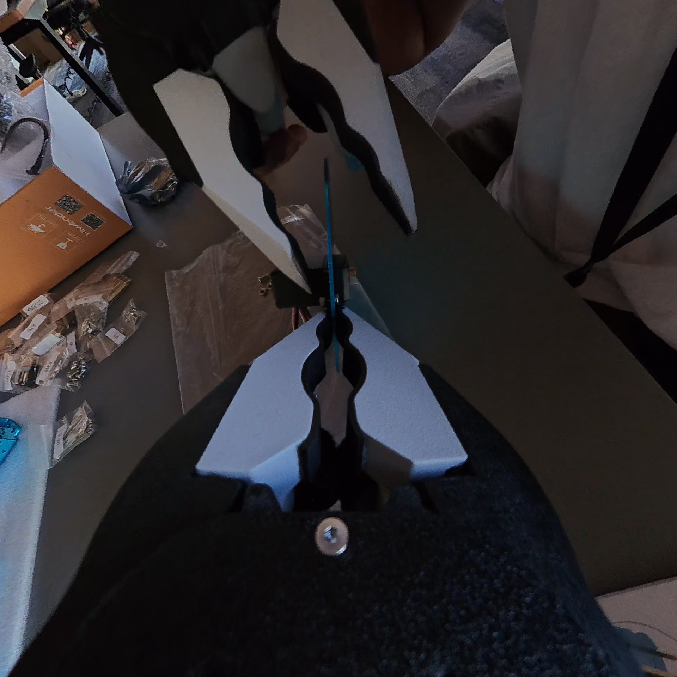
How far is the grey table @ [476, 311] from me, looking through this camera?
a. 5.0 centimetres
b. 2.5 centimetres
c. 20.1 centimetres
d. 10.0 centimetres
c
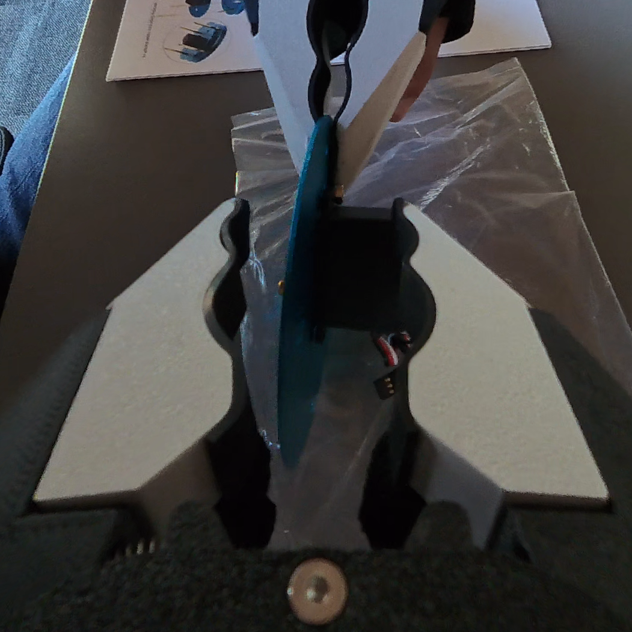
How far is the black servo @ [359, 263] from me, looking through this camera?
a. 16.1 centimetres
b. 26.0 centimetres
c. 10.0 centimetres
a
